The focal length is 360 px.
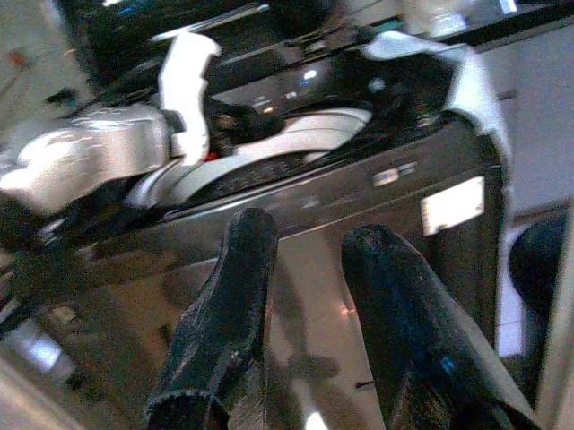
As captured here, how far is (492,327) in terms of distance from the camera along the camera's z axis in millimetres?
504

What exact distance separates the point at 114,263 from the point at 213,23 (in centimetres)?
41.9

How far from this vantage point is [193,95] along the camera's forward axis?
0.344 metres

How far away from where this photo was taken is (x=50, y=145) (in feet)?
0.841

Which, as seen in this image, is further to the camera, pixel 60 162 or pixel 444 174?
pixel 444 174

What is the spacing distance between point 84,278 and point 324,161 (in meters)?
0.279

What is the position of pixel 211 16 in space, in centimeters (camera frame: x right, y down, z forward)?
(-12.1, -31.1, 57.8)

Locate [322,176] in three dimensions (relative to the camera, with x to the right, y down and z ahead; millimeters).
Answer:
(35, -34, 354)

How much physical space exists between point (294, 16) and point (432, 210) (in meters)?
0.401

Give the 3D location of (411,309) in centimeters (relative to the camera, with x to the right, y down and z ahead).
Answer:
(2.3, 1.8, 6.6)

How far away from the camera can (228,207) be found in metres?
0.351

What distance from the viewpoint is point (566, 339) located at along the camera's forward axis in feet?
1.325

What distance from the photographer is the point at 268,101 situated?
2.255ft

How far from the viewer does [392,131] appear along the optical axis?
383 millimetres

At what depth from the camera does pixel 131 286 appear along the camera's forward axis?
0.391 meters

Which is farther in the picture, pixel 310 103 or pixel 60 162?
pixel 310 103

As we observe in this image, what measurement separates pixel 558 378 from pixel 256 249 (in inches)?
20.88

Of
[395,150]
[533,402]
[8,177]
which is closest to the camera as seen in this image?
[8,177]

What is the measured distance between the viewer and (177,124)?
34.7cm

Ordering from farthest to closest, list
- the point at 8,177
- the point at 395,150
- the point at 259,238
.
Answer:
the point at 395,150
the point at 8,177
the point at 259,238

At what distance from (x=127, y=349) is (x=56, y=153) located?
0.275m
